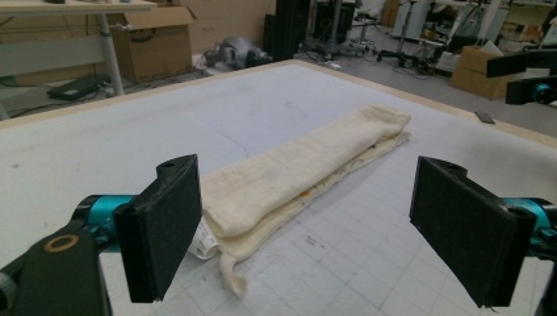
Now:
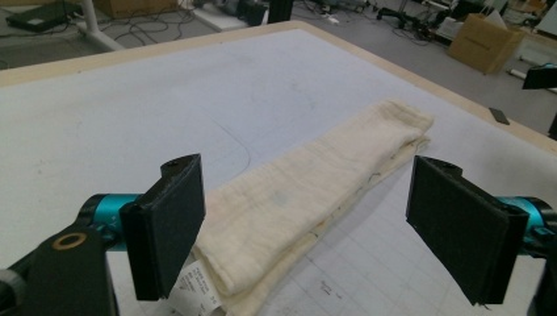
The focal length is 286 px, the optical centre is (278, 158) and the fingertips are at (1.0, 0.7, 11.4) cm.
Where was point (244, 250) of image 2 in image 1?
[239, 211]
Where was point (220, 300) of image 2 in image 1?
[217, 242]
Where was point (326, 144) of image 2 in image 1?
[312, 138]
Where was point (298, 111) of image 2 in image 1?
[291, 120]
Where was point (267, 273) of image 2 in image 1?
[258, 227]
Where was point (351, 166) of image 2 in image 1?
[332, 150]
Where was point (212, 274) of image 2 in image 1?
[211, 224]
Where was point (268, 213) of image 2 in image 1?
[260, 187]
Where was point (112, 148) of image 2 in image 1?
[134, 152]
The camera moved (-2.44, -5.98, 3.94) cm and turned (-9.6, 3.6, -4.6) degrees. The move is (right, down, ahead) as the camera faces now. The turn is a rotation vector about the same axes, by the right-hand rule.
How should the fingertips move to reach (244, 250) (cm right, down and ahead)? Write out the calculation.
In image 1: (239, 211)
Lens distortion: small
Without the rotation = (239, 211) rotated by (9.6, -3.6, 4.6) degrees = (219, 159)
Disparity in y = 159 − 250 = -91 px
Pixels from centre = 159 − 158 = 1 px
Depth = (focal length × move down − pixels from centre × move ahead) / disparity = (286 × (-5.98) − 1 × 3.94) / (-91) = (-1710.28 − 3.94) / (-91) = -1714.22 / (-91) = 18.8 cm
Right of the camera = (x − centre x) × depth / focal length = (244 − 278) × 18.8 / 286 = -2.2 cm
Down from the camera = (y − centre y) × depth / focal length = (250 − 158) × 18.8 / 286 = 6.0 cm
From the fingertips = (right, down, depth) − fingertips = (-2.2, 6.0, 18.8) − (1.0, 0.7, 11.4) = (-3.2, 5.3, 7.4) cm
Between the fingers? no
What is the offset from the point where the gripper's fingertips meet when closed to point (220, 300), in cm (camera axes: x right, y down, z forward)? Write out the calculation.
In image 1: (217, 242)
Lens distortion: small
Without the rotation = (217, 242) rotated by (9.6, -3.6, 4.6) degrees = (196, 187)
Disparity in y = 187 − 300 = -113 px
Pixels from centre = 187 − 158 = 29 px
Depth = (focal length × move down − pixels from centre × move ahead) / disparity = (286 × (-5.98) − 29 × 3.94) / (-113) = (-1710.28 − 114.26) / (-113) = -1824.54 / (-113) = 16.1 cm
Right of the camera = (x − centre x) × depth / focal length = (220 − 278) × 16.1 / 286 = -3.3 cm
Down from the camera = (y − centre y) × depth / focal length = (300 − 158) × 16.1 / 286 = 8.0 cm
From the fingertips = (right, down, depth) − fingertips = (-3.3, 8.0, 16.1) − (1.0, 0.7, 11.4) = (-4.3, 7.3, 4.7) cm
Between the fingers? no
